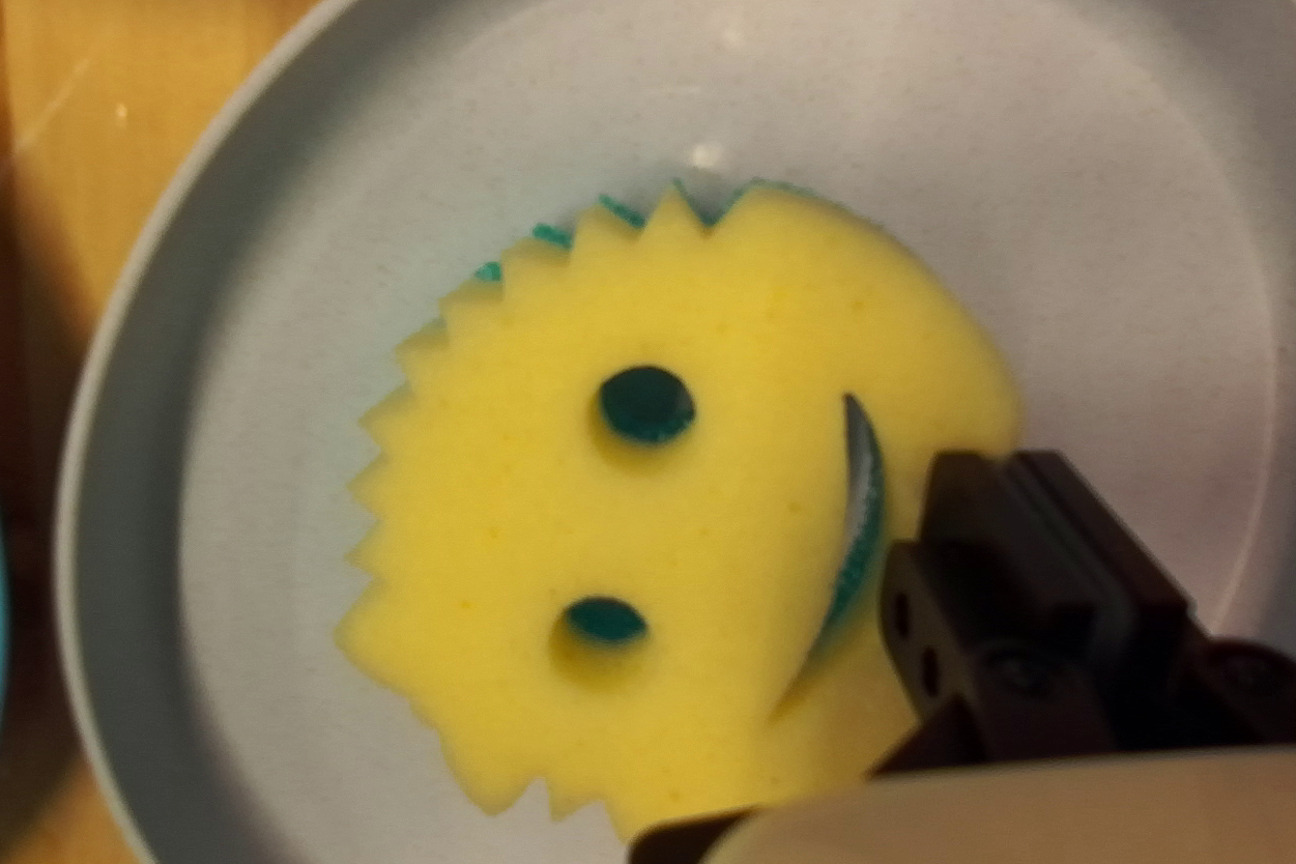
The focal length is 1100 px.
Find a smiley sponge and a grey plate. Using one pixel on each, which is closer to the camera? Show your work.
Smiley sponge: pixel (604, 487), depth ≈ 16.1 cm
Grey plate: pixel (1122, 153), depth ≈ 19.7 cm
Compare the depths: 16.1 < 19.7
Closer to the camera: smiley sponge
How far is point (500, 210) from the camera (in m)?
0.184
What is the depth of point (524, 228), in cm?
18.6
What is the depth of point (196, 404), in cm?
18.7
